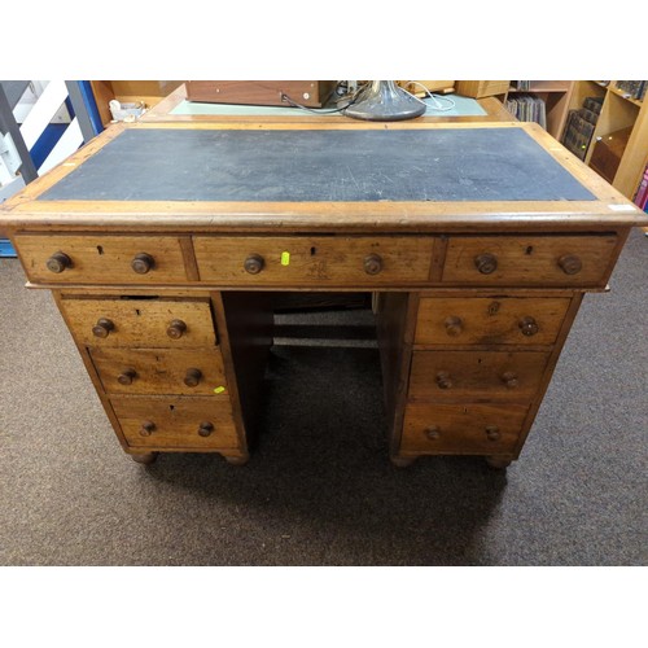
**Question:** Guess how far the black leather writing surface is from the lens. Report lengths in centimeters. Number only.
**Answer:** 116.5

**Question:** Hey, which is nearer the camera, the point at [543, 473] or the drawer front at pixel [312, 259]?
**Answer:** drawer front at pixel [312, 259]

**Question:** From the camera, how far is the point at [328, 275] (centimeters)? Number only.
**Answer:** 108.1

**Question:** Where along the depth axis is the point at [500, 328], counting from the camera (centimeters)? Number only.
**Answer:** 116.6

**Question:** Estimate the camera's range to the point at [232, 241]. Report lengths in centimeters. Number only.
**Answer:** 104.2

**Question:** How far off is the black leather writing surface at pixel [319, 167] from the drawer front at pixel [312, 259] (centimeters)? Number only.
**Answer:** 21.7

**Question:** Based on this photo, what's the distance between the point at [232, 241] and the point at [500, 328] (centimeters)? Number only.
**Answer:** 54.4

